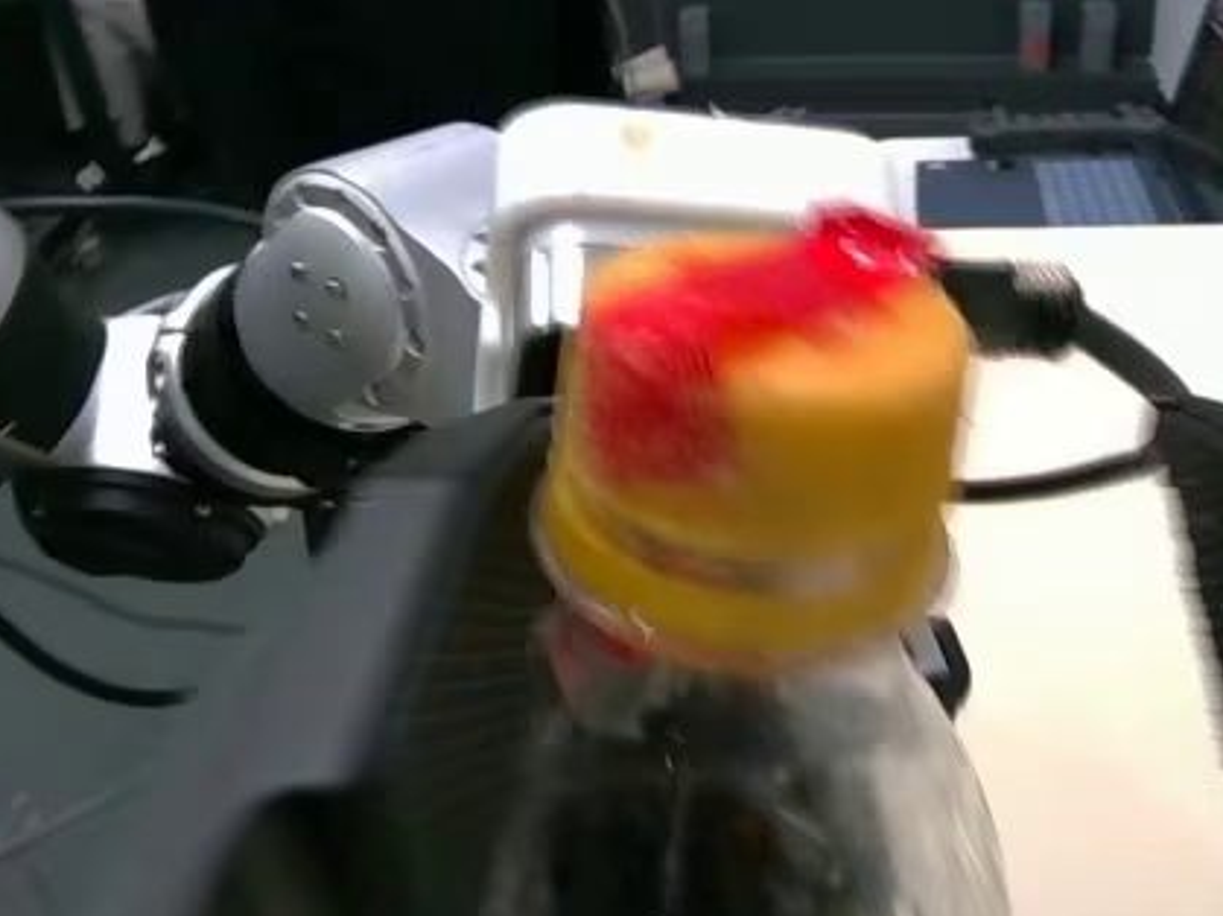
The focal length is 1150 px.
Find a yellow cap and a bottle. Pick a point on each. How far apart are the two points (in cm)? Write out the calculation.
Yellow cap: pixel (742, 500), depth: about 7.2 cm
Bottle: pixel (807, 354), depth: about 7.2 cm
Offset across the image: about 1.0 cm
Depth offset = 7.2 - 7.2 = 0.0 cm
Total distance = sqrt(offset across the image^2 + depth offset^2) = sqrt(1.0^2 + 0.0^2) = 1.0 cm
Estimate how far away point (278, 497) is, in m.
0.30
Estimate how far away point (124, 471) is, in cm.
29.7
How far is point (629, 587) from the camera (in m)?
0.08
